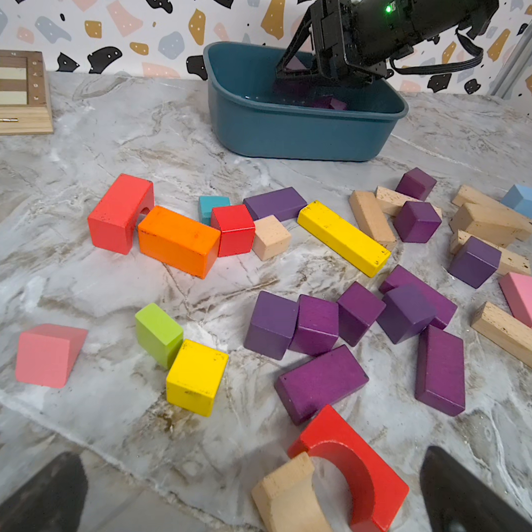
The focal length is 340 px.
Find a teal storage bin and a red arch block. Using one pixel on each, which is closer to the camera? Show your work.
Teal storage bin: at (264, 123), depth: about 35.5 cm
Red arch block: at (330, 440), depth: about 18.3 cm
Comparison: 18.3 < 35.5
Closer: red arch block
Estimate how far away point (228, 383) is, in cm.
21.9
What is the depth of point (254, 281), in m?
0.275
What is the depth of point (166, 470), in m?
0.183
